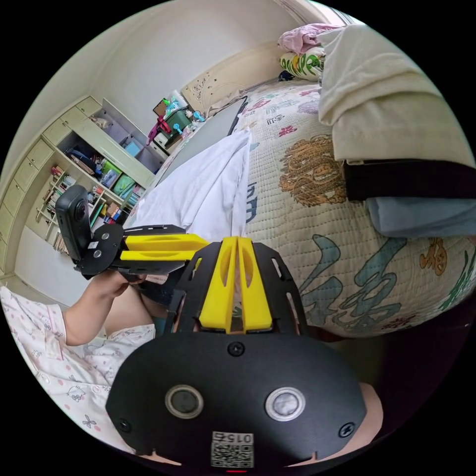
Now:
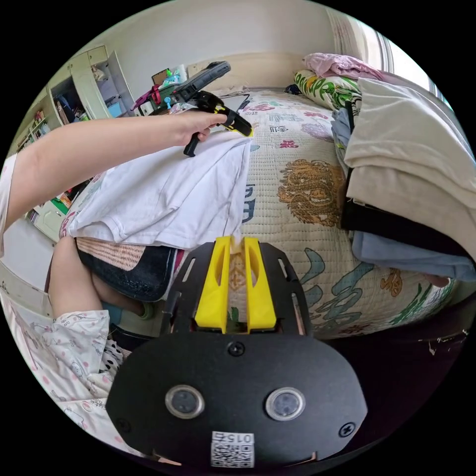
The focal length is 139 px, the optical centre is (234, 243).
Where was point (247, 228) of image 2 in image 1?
[251, 227]
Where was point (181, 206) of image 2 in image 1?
[193, 222]
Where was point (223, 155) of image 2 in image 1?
[227, 164]
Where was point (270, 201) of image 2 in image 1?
[272, 194]
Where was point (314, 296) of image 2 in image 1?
[333, 290]
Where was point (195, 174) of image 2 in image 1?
[202, 189]
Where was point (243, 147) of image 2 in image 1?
[243, 149]
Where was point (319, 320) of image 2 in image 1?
[346, 317]
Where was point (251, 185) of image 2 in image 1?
[253, 183]
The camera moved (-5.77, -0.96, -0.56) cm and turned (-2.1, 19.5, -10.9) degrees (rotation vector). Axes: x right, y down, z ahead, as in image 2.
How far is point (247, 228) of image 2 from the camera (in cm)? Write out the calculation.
Same point in image 1: (251, 227)
Lens distortion: small
With the camera's turn undone = (251, 227) rotated by (2.1, -19.5, 10.9) degrees = (207, 221)
Shift in x = 207 - 247 = -40 px
Pixels from centre = 207 - 234 = -27 px
Depth = (focal length * move right - pixels from centre * move ahead) / shift = (139 * (-5.77) - (-27) * (-0.56)) / (-40) = (-802.03 - 15.12) / (-40) = -817.15 / (-40) = 20.4 cm
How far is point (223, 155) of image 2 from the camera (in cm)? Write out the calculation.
Same point in image 1: (227, 164)
Lens distortion: too large to triangulate
Depth ~ 29.2 cm
